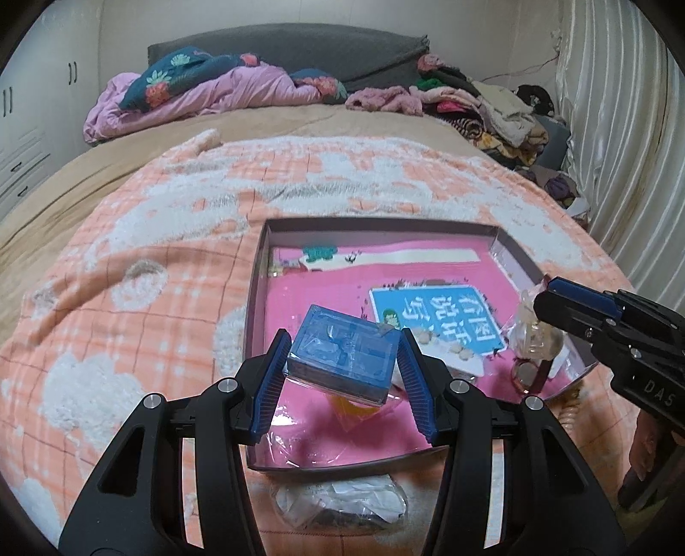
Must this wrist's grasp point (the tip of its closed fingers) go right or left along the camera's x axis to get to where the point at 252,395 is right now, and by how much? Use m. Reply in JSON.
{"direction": "left", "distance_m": 0.028}

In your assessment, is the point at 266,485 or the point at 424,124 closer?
the point at 266,485

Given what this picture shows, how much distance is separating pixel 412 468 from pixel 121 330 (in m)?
0.270

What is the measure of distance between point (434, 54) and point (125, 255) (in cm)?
216.5

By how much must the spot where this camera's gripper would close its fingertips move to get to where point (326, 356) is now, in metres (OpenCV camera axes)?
(-0.006, -0.003, -0.035)

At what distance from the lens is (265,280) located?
23.6cm

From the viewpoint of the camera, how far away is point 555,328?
145mm

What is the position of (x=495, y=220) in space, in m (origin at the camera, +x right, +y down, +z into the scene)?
(0.271, -0.091, 0.402)

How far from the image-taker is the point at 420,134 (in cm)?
84.7

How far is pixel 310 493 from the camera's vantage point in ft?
0.350

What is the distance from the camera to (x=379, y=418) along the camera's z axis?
0.523 feet

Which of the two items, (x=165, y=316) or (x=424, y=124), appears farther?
(x=424, y=124)

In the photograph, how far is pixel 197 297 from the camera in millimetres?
218

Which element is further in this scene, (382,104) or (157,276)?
(382,104)

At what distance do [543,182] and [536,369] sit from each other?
1.533m

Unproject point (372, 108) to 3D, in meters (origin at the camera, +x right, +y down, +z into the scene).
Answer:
(0.158, -0.832, 1.150)

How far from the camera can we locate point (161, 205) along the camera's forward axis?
13.33 inches

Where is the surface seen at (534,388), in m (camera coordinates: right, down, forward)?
(0.160, 0.096, 0.159)

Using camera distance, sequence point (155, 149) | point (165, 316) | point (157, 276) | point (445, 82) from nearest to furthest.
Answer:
point (165, 316)
point (157, 276)
point (155, 149)
point (445, 82)

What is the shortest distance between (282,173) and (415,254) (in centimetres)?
28.1

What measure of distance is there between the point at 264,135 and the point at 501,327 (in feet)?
2.447

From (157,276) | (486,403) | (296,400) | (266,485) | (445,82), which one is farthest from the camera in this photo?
(445,82)

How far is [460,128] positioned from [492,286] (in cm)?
144.4

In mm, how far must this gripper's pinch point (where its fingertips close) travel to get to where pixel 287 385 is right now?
72

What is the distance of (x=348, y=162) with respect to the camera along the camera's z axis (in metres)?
0.515

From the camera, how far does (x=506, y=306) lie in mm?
250

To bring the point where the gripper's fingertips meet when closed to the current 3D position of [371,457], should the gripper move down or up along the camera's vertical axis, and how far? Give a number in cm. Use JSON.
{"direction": "down", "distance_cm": 8.5}
